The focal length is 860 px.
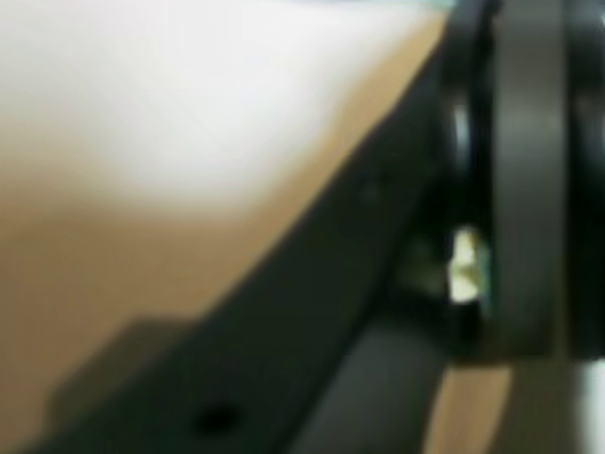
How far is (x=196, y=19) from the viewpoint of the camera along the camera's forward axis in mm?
121

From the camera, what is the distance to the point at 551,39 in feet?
0.303

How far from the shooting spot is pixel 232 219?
12.1 cm

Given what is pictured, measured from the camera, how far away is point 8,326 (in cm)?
12.6

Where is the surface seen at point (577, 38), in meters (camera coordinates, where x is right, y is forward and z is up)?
(0.031, 0.093, 0.021)

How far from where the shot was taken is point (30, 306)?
0.126m

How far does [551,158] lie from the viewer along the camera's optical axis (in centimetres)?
8.8

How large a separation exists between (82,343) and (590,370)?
0.066 m

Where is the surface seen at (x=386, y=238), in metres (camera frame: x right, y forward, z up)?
(0.008, 0.078, -0.001)

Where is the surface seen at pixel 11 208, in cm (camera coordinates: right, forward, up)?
(-3.5, 12.6, 0.3)

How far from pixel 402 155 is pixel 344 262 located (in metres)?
0.017

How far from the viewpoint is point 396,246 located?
77 millimetres

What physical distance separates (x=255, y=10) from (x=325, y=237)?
0.051m

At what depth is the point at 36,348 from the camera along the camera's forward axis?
0.126 meters

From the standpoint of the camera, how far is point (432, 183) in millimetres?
85
